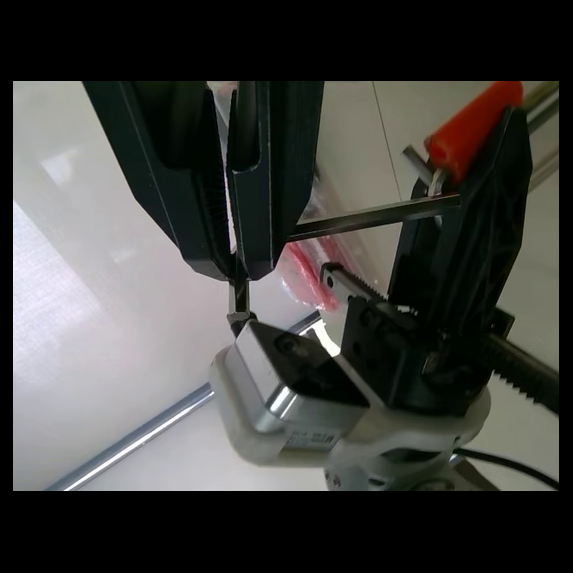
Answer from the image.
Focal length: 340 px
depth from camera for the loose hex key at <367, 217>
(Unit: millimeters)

100 millimeters

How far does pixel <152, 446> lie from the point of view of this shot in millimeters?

864 millimeters

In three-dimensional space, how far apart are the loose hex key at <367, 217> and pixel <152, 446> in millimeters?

952 millimeters

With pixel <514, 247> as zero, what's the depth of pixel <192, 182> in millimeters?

-41 millimeters

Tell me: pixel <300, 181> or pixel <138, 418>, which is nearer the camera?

Pixel <300, 181>

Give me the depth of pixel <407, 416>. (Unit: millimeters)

117 millimeters

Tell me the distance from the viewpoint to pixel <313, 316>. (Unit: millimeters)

947 millimeters

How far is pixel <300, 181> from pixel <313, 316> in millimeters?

893 millimeters

